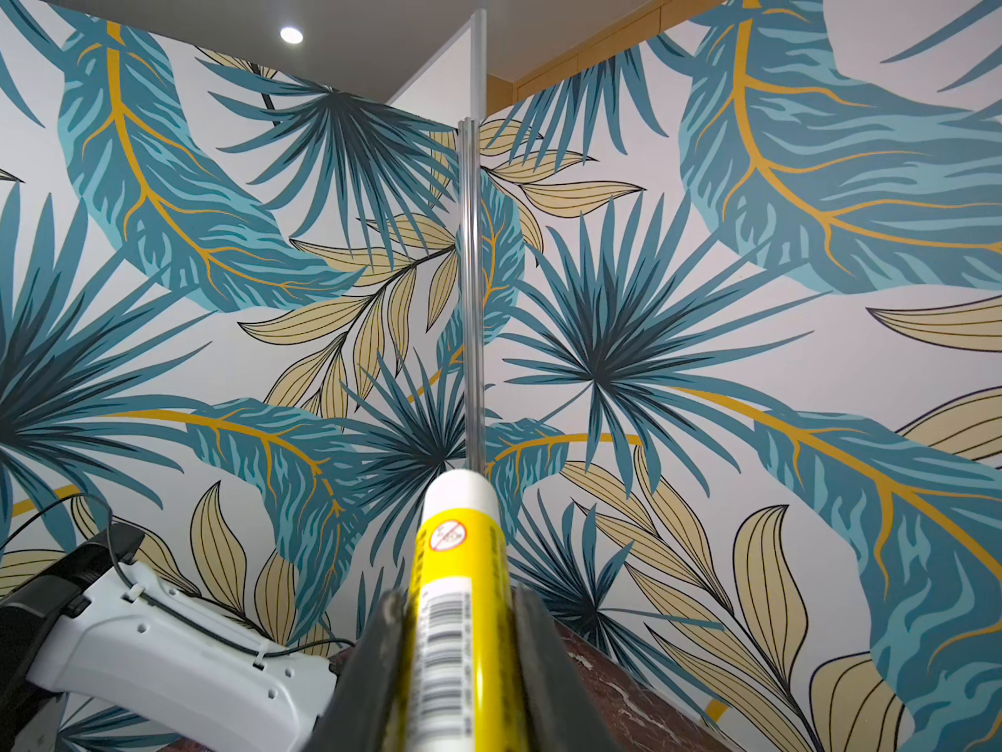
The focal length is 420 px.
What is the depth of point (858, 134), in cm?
46.2
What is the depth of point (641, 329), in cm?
66.8
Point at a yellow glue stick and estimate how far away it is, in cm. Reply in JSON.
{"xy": [459, 690], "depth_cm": 6.8}
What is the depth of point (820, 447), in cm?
51.1
